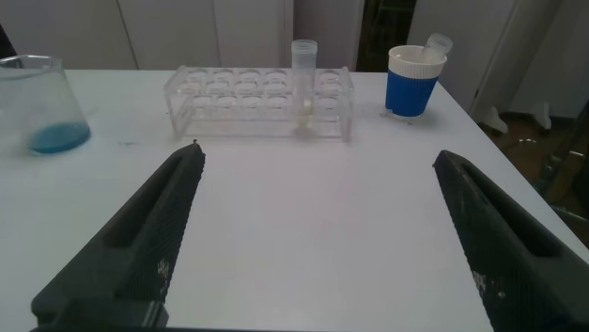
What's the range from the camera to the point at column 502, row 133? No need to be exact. Approximately 1.69 m.
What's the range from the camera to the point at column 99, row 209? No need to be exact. Approximately 0.31 m.
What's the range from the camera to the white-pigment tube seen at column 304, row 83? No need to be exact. Approximately 0.38 m.
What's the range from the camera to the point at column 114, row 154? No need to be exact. Approximately 0.39 m.
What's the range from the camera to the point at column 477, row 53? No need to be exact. Approximately 1.43 m.
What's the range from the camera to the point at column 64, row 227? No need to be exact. Approximately 0.29 m.
